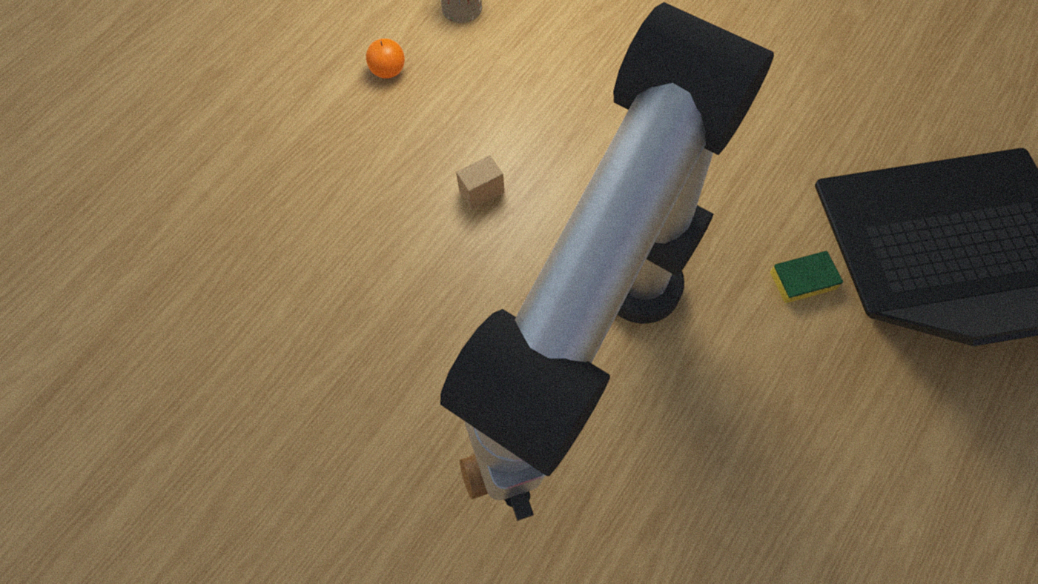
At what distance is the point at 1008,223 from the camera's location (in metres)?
1.096

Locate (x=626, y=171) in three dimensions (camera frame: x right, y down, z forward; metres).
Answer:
(0.082, -0.092, 0.545)

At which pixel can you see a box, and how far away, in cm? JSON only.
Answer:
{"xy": [480, 181], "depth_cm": 109.6}

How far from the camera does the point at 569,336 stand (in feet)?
1.719

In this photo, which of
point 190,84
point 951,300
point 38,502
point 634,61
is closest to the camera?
point 634,61

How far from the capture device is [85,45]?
1298 millimetres

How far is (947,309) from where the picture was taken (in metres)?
0.987

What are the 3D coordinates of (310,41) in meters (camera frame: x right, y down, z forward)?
(-0.376, -0.451, 1.291)

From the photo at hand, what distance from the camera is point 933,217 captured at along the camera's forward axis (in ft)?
3.617

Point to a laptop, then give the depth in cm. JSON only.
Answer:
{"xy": [943, 244], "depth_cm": 108.3}

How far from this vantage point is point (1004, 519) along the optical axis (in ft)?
3.050

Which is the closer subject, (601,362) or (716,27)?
(716,27)

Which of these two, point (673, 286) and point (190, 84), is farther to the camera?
point (190, 84)

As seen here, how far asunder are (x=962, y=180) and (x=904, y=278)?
21.5 cm

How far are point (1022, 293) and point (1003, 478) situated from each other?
0.261 metres

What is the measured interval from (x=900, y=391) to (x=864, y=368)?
2.15 inches

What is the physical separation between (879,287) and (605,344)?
1.362 feet

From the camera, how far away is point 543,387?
50.5 cm

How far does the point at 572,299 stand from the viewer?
52.7 centimetres
